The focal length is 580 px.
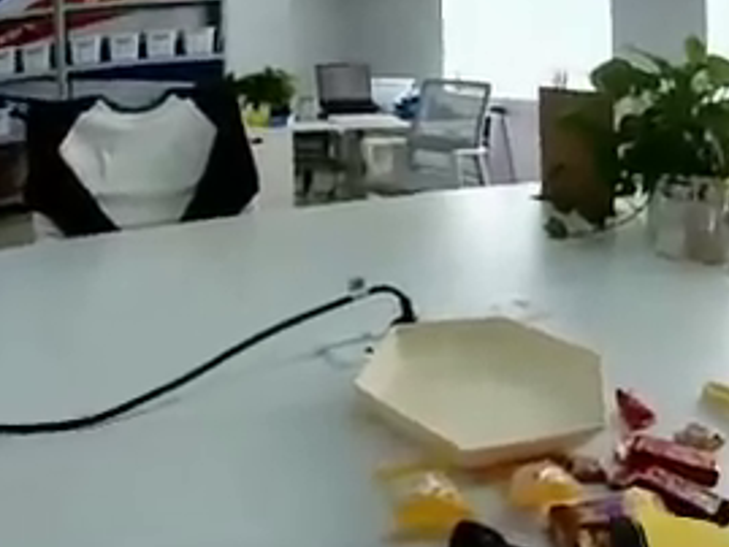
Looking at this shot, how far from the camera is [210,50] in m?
4.483

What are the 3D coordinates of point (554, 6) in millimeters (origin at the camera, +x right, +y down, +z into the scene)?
(1189, -1604, 3068)

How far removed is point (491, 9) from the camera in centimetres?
355.6

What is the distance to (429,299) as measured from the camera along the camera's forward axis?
68.3 centimetres

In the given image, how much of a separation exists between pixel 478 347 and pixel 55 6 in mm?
4832

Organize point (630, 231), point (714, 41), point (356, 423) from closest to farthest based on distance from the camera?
point (356, 423)
point (630, 231)
point (714, 41)

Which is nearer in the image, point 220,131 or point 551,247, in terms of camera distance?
point 551,247

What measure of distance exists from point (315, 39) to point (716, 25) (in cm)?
373.2

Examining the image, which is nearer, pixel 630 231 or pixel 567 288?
pixel 567 288

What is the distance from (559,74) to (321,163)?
5.867 feet

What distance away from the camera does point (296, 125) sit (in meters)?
2.943

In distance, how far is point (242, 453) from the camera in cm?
39.6

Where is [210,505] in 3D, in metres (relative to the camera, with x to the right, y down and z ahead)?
(-0.098, 0.151, 0.339)

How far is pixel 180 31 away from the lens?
4356 mm

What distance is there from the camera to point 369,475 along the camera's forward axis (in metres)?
0.376

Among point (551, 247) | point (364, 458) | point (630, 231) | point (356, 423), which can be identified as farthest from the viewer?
point (630, 231)

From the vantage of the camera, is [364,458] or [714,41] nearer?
[364,458]

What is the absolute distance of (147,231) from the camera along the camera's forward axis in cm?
98.3

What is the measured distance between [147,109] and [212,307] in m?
0.617

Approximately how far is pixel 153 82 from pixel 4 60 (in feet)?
4.373

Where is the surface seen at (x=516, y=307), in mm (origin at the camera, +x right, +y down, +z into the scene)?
(180, 40, 659)

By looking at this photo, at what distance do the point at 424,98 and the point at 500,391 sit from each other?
2702 mm

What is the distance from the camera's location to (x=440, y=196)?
123.4cm
